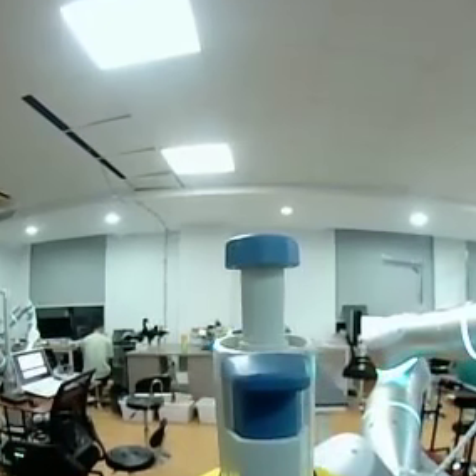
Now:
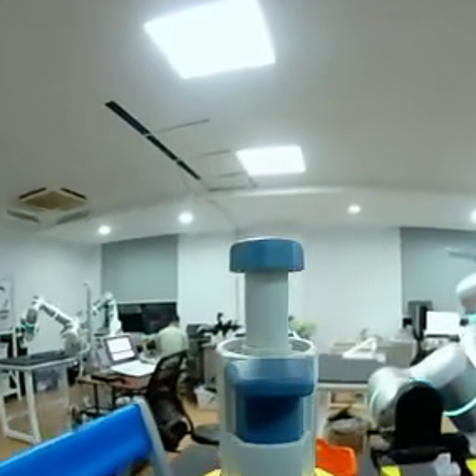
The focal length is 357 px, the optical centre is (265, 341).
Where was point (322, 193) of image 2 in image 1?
[253, 194]
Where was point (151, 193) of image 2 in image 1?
[76, 192]
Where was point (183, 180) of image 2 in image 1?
[107, 179]
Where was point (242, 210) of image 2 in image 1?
[169, 210]
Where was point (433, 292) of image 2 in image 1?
[368, 297]
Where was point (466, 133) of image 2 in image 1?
[410, 133]
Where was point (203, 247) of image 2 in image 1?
[131, 248]
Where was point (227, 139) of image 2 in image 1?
[151, 136]
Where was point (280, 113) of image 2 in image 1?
[207, 108]
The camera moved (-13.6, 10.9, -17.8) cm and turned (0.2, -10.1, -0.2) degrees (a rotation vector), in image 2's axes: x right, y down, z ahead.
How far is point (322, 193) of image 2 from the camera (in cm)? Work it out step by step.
Match in image 1: (253, 194)
Lens distortion: too large to triangulate
Estimated depth ≈ 390.0 cm
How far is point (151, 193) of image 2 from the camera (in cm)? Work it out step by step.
Match in image 1: (76, 192)
Lens distortion: too large to triangulate
Estimated depth ≈ 387.2 cm
